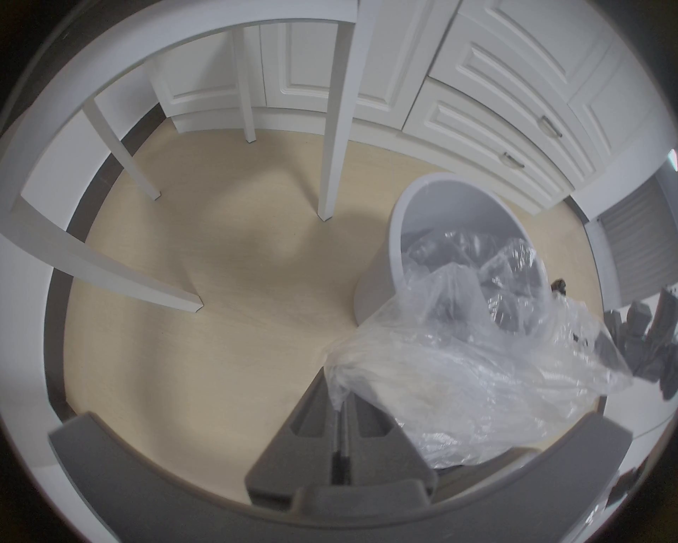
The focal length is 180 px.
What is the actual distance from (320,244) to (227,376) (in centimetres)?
32.3

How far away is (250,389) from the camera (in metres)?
0.281

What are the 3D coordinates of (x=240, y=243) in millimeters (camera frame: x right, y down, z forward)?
(-209, -62, 360)

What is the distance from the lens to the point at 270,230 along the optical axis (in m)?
0.378

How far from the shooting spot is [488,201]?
0.185 m

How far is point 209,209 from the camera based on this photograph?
372 mm

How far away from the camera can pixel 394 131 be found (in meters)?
0.452

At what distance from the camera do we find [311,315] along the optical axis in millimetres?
339

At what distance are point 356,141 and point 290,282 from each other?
492 millimetres

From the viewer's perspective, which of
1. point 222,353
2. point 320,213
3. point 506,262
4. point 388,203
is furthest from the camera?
point 388,203

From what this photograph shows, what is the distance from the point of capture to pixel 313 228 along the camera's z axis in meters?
0.393

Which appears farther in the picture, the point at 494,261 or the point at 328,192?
the point at 328,192

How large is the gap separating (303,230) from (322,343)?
237 mm

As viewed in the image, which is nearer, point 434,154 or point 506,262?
point 506,262

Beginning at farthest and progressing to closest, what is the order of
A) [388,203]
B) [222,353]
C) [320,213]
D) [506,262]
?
1. [388,203]
2. [320,213]
3. [222,353]
4. [506,262]

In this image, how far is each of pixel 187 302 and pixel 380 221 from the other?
1.440 ft

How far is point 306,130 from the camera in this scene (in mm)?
486

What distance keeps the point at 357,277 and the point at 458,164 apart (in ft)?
1.808

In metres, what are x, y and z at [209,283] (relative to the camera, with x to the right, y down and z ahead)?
(-0.263, 0.023, 0.326)

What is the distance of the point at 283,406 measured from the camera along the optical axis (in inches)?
11.06

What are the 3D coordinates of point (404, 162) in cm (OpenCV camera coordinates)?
(21.1, -35.5, 51.5)

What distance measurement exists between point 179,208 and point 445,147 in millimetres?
784

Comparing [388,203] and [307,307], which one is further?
[388,203]
